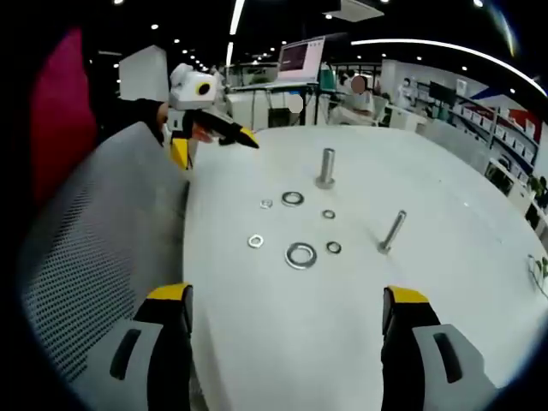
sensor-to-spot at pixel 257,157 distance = 0.407 m
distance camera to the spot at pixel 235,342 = 0.124 m
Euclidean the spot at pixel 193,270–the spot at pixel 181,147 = 0.152 m
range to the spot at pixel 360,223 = 0.237 m
